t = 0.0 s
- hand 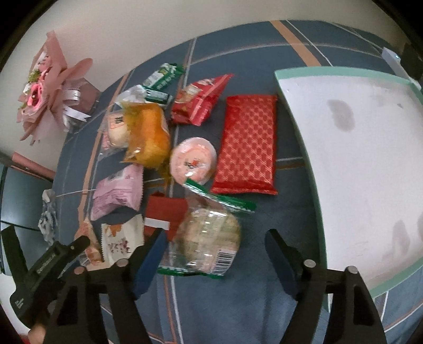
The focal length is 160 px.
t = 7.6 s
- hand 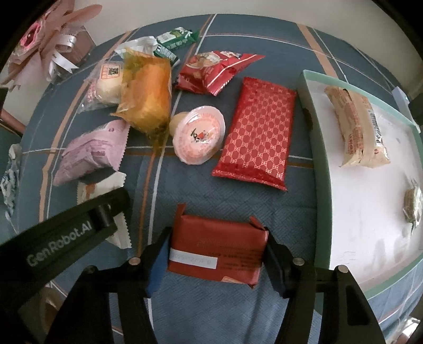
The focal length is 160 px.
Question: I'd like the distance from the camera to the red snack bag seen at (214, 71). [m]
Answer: approx. 0.115 m

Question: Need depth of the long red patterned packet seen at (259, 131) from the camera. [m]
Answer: approx. 0.129 m

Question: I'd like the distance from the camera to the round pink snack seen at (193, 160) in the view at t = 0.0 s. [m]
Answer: approx. 0.146 m

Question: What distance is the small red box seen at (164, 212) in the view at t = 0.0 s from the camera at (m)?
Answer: approx. 0.145 m

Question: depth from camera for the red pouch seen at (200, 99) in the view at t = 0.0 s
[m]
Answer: approx. 0.148 m

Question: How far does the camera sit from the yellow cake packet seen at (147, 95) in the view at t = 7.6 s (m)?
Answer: approx. 0.110 m

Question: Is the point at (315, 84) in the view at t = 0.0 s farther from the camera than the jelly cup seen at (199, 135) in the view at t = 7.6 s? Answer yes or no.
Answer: yes

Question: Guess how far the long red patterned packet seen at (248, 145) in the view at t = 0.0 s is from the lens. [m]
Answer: approx. 0.147 m

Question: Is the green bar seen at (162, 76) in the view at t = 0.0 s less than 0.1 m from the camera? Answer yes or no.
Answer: no

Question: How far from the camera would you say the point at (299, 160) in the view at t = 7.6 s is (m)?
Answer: approx. 0.131 m

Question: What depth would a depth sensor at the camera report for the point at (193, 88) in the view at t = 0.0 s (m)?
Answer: approx. 0.160 m

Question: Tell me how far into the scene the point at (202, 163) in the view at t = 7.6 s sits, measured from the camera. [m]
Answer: approx. 0.136 m

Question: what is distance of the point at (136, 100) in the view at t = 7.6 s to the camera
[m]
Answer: approx. 0.108 m

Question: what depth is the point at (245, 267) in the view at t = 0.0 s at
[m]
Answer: approx. 0.129 m

